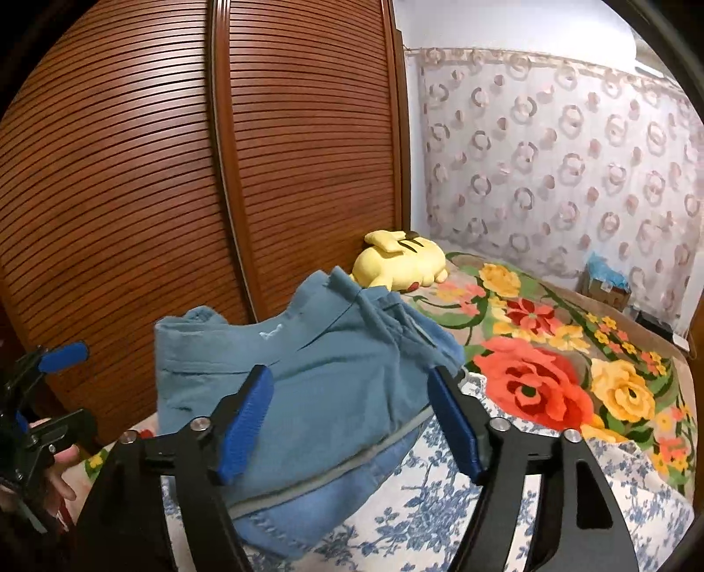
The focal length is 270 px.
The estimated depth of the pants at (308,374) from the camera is twenty-three centimetres.
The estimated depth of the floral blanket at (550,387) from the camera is fifty-nine centimetres.
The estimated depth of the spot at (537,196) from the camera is one hundred thirty-six centimetres.
